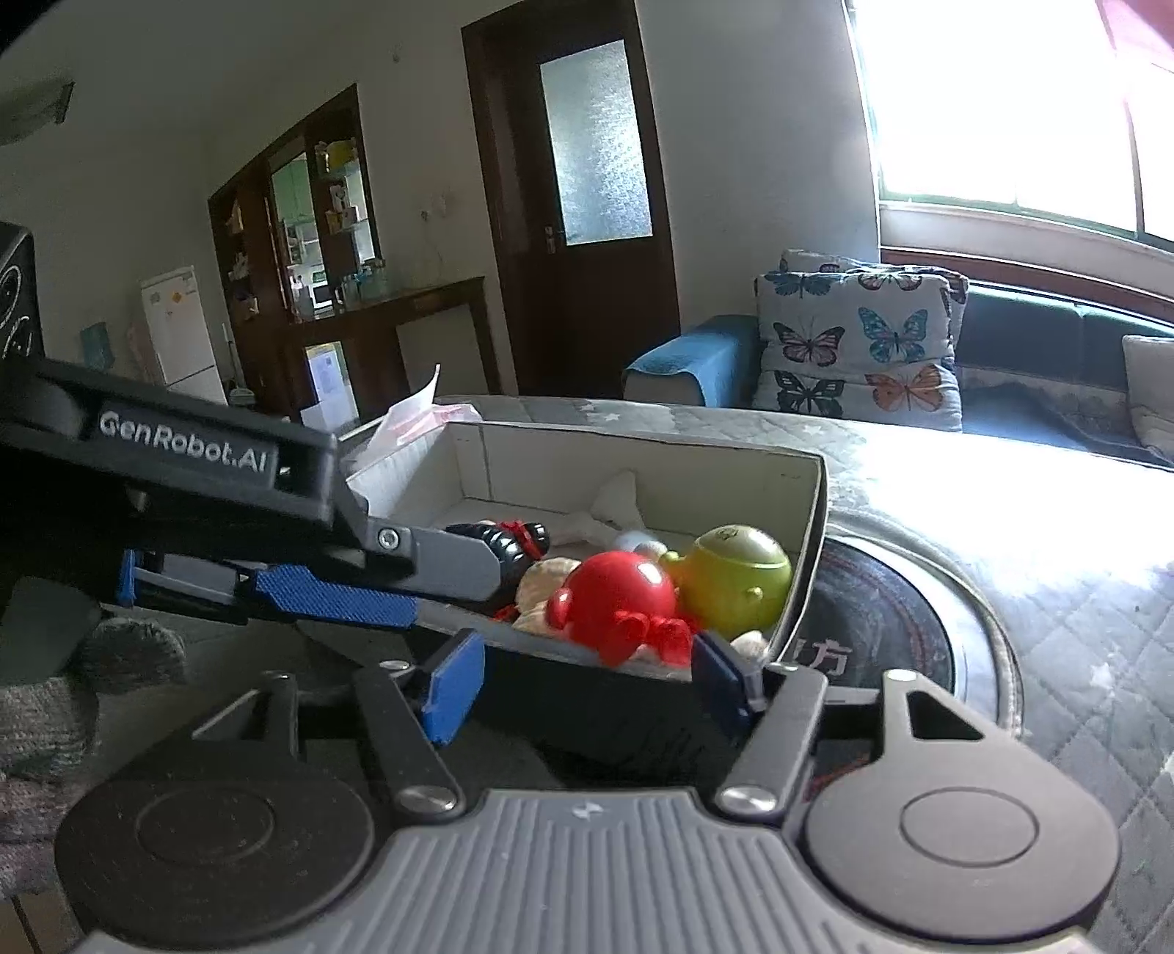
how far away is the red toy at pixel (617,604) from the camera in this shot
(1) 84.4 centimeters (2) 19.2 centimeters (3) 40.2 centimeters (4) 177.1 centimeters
2
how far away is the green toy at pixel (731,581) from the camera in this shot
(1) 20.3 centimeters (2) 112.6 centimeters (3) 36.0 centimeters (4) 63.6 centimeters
1
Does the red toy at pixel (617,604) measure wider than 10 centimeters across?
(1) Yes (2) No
2
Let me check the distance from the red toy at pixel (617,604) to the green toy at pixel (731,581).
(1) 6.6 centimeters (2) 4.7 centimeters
2
